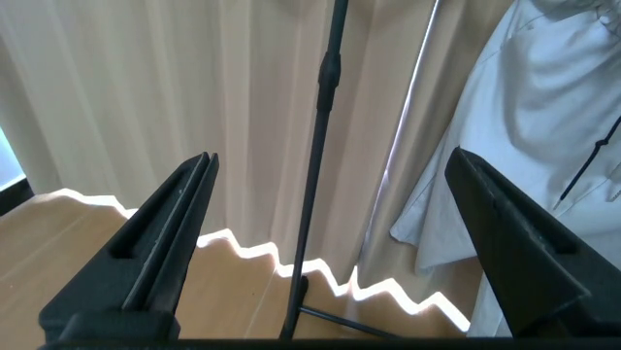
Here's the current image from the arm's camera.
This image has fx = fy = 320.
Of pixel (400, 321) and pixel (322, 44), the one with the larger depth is pixel (400, 321).
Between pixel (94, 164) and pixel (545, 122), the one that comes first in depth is pixel (545, 122).
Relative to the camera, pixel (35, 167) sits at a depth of 131.4 cm.
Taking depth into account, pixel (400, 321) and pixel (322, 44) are 91.2 cm apart.
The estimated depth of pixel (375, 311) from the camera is 108.4 cm.
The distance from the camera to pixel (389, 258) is 105.2 cm.
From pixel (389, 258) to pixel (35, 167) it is 147.0 cm.
